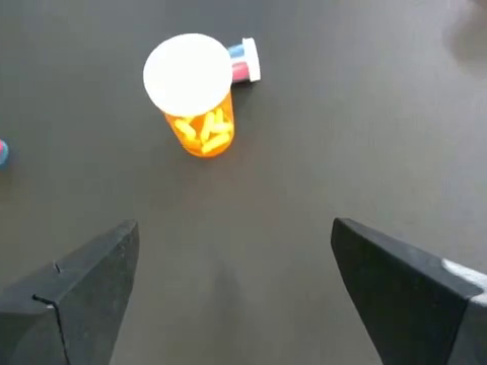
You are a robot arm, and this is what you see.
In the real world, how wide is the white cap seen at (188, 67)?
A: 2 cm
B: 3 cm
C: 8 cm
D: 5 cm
D
